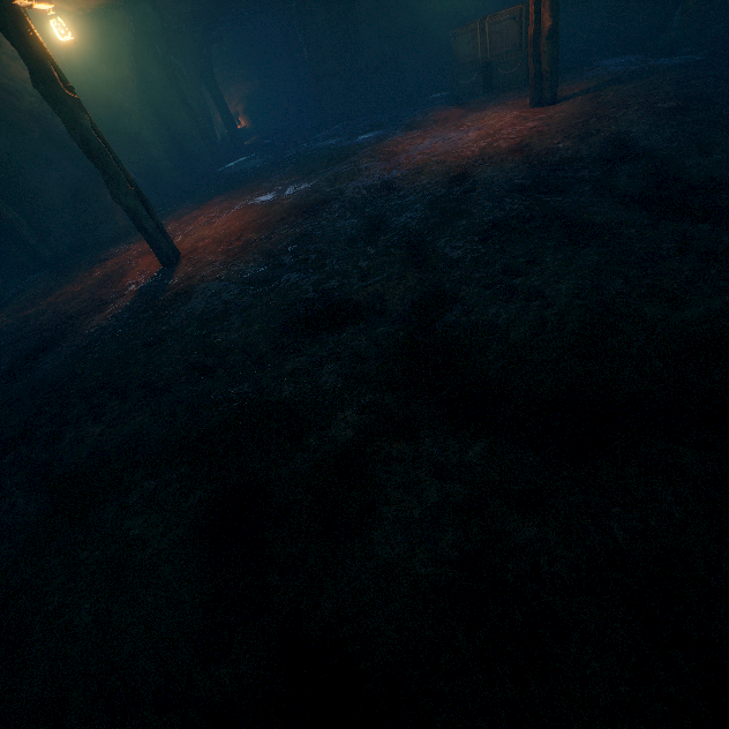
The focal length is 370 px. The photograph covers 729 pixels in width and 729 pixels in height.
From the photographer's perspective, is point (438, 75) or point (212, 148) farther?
point (212, 148)

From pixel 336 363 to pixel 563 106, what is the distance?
326 inches

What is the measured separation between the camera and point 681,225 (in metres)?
3.62

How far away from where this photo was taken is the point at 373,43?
13.6 m

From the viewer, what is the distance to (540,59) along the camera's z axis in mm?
7822

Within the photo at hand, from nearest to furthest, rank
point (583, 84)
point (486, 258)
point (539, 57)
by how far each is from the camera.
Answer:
point (486, 258), point (539, 57), point (583, 84)

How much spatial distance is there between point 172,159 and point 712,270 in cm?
1750

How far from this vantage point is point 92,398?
4.02 m

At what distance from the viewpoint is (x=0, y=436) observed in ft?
14.2

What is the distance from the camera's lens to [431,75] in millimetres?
13760

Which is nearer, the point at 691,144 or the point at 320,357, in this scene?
the point at 320,357

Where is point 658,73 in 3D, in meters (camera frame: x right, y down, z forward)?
(6.05, -6.00, 7.59)

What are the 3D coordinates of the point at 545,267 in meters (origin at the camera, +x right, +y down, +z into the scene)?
(1.80, -0.97, 3.67)

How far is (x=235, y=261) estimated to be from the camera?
253 inches

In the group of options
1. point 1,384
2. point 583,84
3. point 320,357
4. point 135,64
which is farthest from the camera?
point 135,64

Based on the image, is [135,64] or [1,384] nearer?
[1,384]

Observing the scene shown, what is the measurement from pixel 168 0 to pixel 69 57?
428cm

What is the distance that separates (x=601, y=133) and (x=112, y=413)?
26.8ft

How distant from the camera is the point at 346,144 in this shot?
421 inches

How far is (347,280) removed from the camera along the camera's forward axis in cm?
472

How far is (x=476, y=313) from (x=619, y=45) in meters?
13.2

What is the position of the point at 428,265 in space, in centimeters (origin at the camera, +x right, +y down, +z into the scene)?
(77, -118, 440)

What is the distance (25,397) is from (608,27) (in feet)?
54.8
